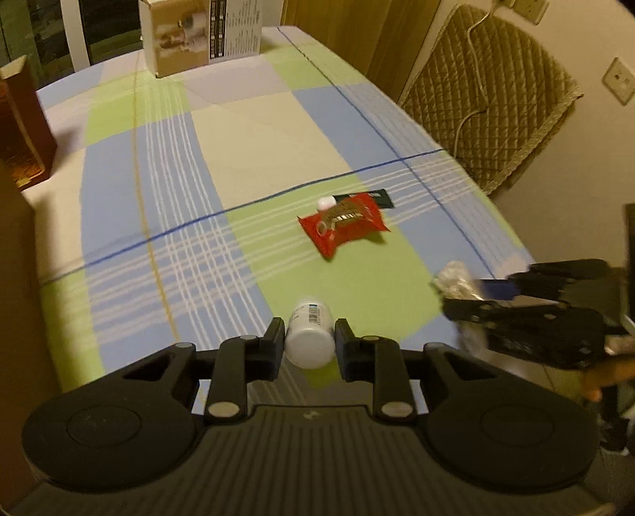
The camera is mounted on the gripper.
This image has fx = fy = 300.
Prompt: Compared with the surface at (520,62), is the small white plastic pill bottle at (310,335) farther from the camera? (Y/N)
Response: N.

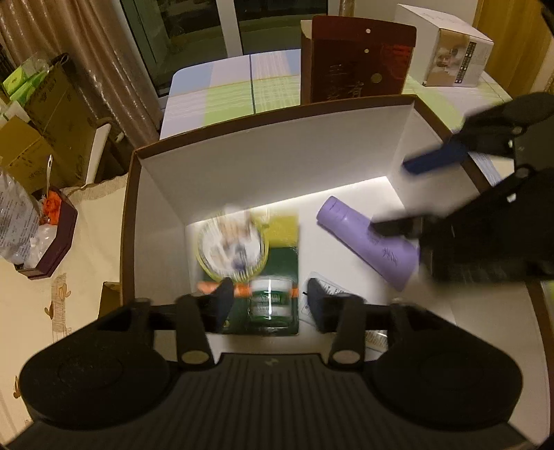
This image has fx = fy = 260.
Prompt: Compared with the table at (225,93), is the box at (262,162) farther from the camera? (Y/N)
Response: N.

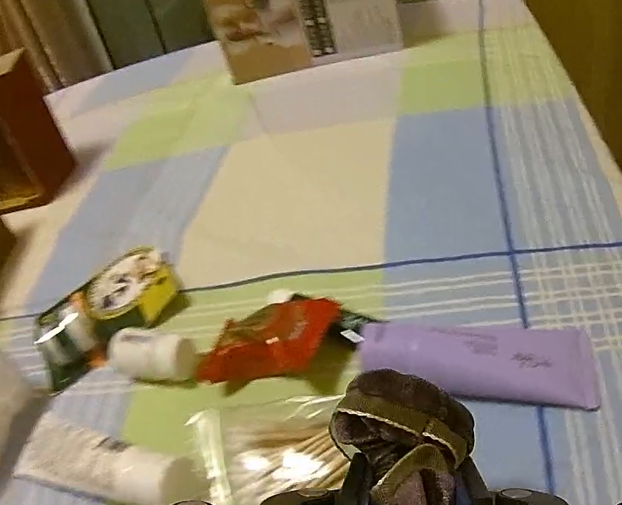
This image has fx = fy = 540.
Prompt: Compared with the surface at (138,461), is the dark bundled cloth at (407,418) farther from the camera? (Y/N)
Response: N.

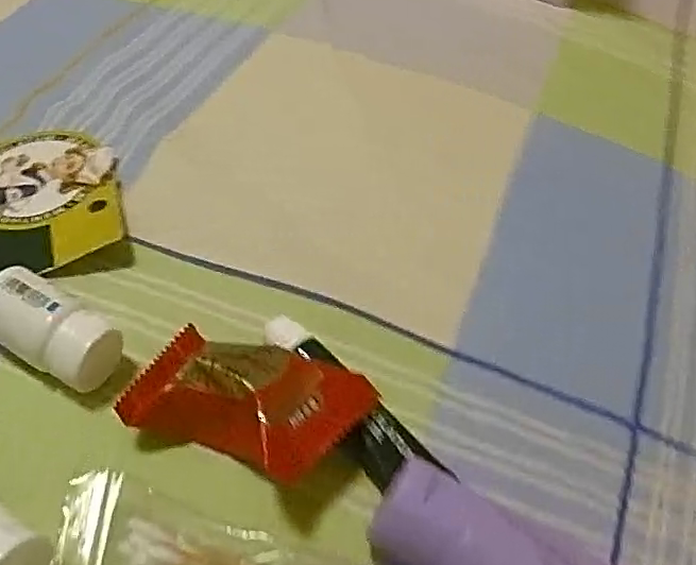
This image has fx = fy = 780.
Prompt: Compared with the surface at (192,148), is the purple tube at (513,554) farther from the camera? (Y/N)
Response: N.

